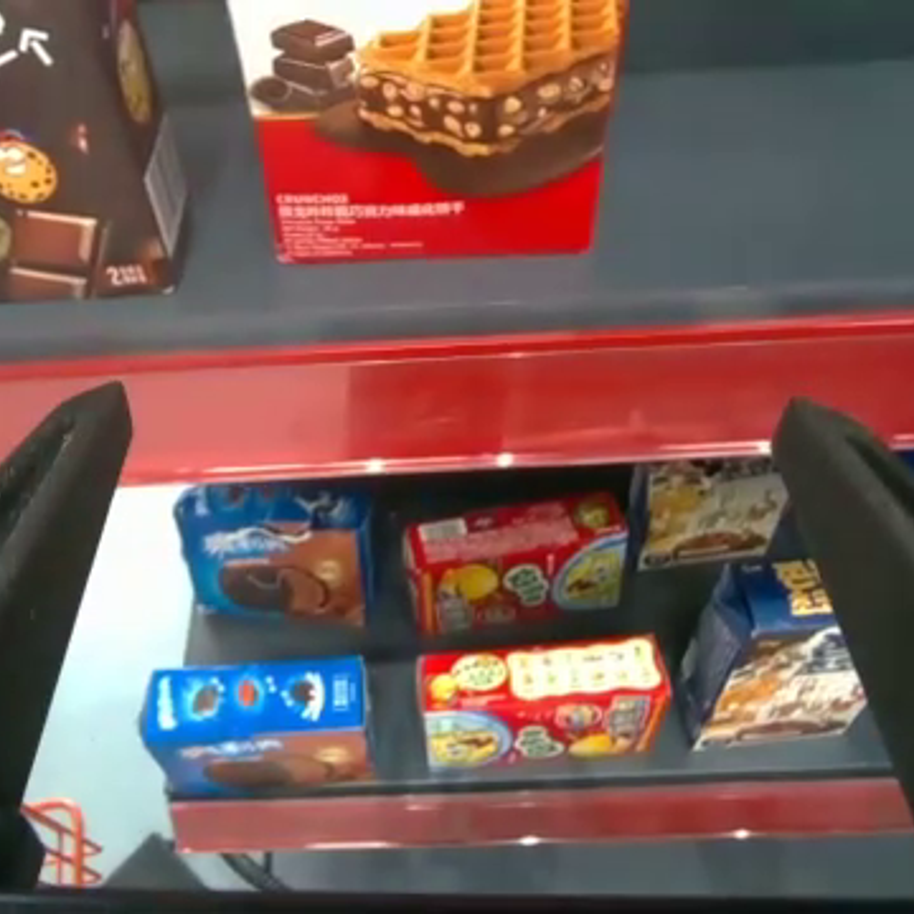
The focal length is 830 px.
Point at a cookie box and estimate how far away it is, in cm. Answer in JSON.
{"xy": [557, 699], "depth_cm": 43.0}
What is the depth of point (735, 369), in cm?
21.3
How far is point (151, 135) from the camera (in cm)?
21.4
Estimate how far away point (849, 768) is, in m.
0.449
